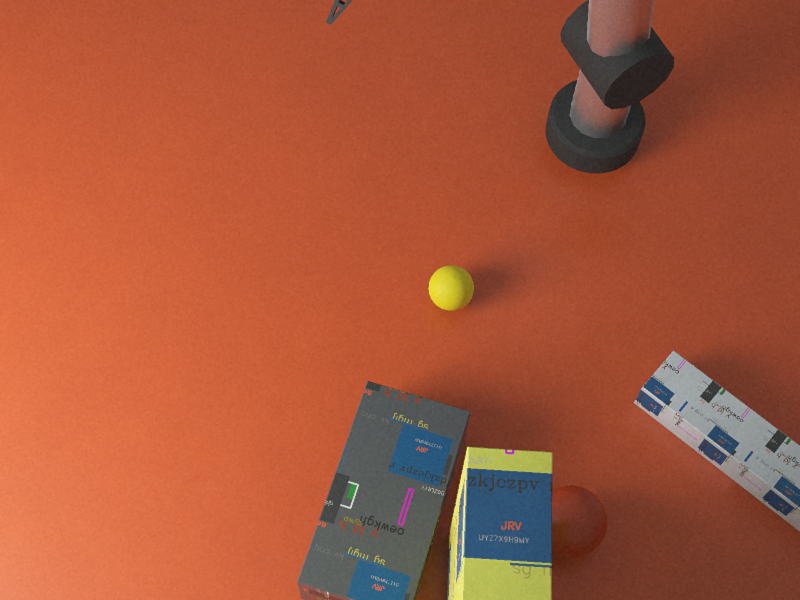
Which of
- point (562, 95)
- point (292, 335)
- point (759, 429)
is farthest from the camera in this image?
point (562, 95)

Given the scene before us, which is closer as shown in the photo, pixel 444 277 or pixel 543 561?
pixel 543 561

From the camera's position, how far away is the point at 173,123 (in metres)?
1.160

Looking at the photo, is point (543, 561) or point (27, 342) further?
point (27, 342)

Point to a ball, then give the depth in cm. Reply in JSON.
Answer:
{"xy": [451, 287], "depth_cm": 104.7}

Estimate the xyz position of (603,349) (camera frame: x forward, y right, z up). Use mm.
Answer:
(1066, 179, -43)

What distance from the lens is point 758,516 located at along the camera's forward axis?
1.003 m

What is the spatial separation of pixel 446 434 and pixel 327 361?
145 mm

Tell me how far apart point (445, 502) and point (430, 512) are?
6.4cm

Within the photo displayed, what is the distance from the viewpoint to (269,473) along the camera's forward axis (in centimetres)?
101.2

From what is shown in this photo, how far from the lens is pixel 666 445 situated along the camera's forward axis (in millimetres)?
1028

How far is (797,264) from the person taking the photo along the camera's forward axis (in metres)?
1.106

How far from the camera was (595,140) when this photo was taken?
1.119 m

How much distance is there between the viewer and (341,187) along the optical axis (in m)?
1.133

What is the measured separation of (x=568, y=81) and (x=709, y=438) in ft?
1.285

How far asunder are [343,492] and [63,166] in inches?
17.00

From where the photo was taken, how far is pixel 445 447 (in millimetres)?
961

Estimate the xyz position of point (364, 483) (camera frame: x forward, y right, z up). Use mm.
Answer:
(947, -28, -143)
